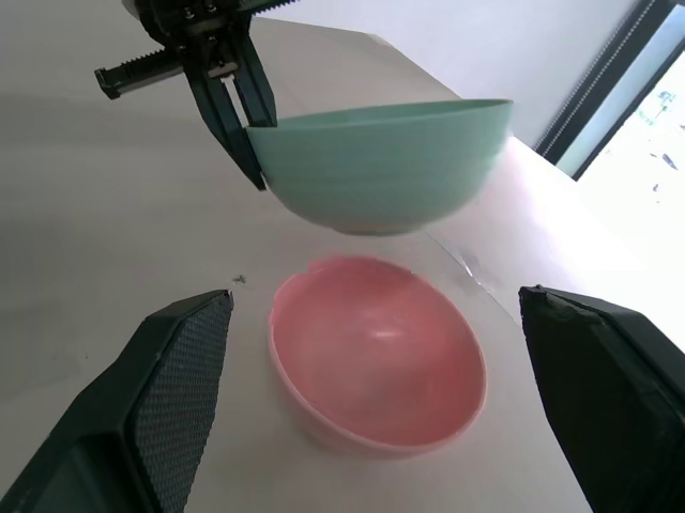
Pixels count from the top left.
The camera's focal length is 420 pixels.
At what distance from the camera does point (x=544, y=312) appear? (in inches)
That's 3.5in.
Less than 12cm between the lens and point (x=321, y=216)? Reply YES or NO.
NO.
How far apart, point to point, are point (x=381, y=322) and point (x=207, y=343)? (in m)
Straight line: 0.222m.
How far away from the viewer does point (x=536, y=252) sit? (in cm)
49.1cm.
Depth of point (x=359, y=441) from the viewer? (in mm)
Looks like 197mm.
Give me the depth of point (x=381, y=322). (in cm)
I'd estimate 29.6cm.
